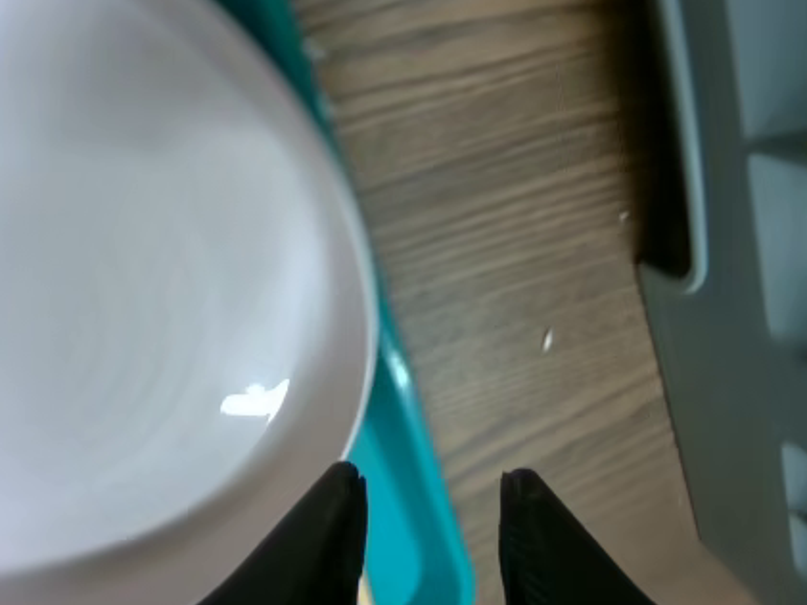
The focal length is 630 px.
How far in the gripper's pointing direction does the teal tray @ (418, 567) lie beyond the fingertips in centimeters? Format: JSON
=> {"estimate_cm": 7.9}
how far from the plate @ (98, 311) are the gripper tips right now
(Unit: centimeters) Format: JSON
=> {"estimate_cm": 10.4}
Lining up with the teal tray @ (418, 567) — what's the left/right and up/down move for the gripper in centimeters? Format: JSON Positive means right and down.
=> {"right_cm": -0.5, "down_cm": 11.6}
